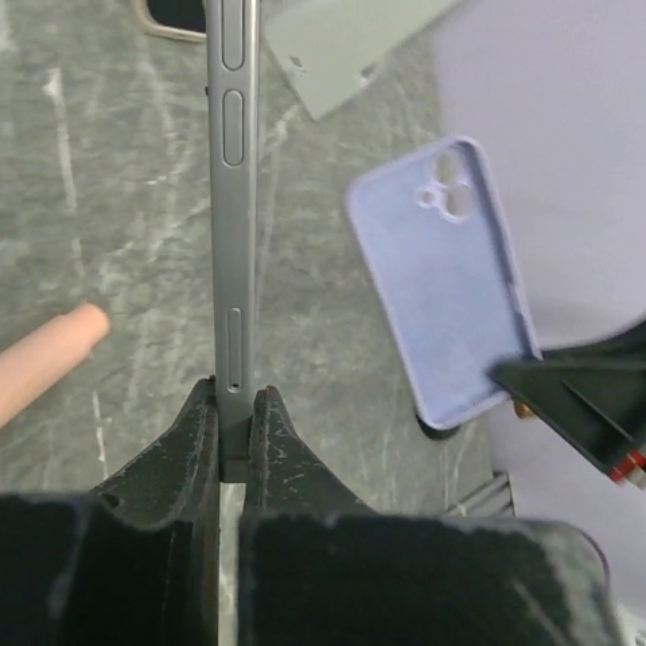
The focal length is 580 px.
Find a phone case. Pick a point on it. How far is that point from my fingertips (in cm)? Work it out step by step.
Where the fingertips would meet: at (245, 395), depth ~ 14.9 cm
Phone case: at (423, 207), depth ~ 29.5 cm
Forward = object depth - fingertip depth = 29.5 - 14.9 = 14.6 cm
Right of the fingertips ~ 8.4 cm
Down from the fingertips ~ -7.8 cm
Straight-line distance = sqrt(forward**2 + right**2 + down**2) = sqrt(14.6**2 + 8.4**2 + (-7.8)**2) = 18.6 cm
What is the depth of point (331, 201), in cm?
60.2
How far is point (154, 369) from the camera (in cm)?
41.6
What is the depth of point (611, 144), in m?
0.725
